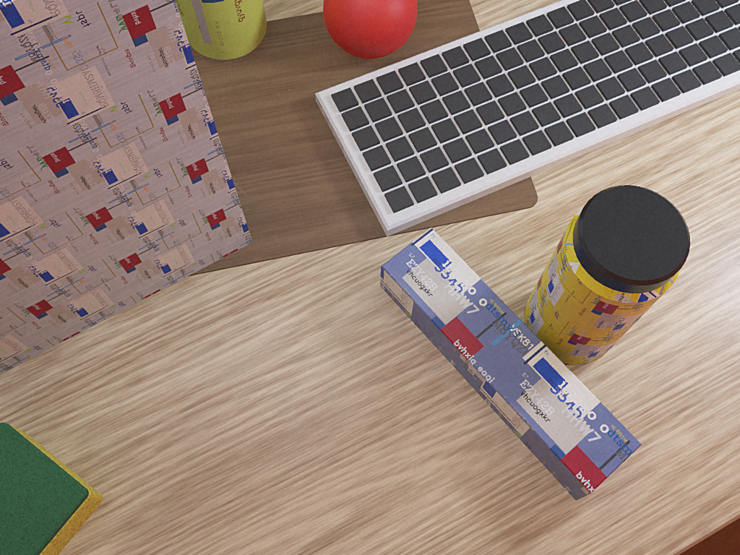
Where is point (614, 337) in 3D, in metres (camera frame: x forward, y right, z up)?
(0.463, 0.148, -0.036)

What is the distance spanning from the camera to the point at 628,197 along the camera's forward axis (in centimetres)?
40.7

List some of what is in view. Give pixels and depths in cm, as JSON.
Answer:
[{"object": "jar", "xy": [607, 272], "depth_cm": 39.1}]

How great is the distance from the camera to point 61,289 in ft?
1.53

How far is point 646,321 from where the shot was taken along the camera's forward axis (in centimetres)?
53.3

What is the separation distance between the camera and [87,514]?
47.2 centimetres

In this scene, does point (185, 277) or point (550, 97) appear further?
point (550, 97)

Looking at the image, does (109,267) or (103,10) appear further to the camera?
(109,267)

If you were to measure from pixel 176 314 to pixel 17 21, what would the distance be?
269 mm

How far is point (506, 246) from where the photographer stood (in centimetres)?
55.5

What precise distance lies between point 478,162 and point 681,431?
233 mm

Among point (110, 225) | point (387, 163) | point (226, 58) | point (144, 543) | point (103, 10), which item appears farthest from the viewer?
point (226, 58)

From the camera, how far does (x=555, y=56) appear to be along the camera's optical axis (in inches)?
23.55

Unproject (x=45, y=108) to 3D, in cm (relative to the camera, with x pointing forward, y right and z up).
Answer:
(34.0, -14.4, 7.5)

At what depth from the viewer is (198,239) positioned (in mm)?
507

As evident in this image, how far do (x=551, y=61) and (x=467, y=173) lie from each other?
12.5cm

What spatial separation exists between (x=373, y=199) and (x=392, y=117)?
2.75 inches

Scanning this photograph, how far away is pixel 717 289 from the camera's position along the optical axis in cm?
54.2
